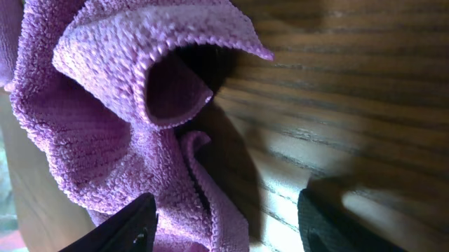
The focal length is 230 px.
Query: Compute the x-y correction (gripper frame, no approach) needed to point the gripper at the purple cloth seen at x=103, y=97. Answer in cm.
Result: Left by 4.6 cm, up by 4.4 cm
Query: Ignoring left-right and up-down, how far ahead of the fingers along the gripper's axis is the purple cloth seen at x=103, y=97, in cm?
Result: ~1.2 cm
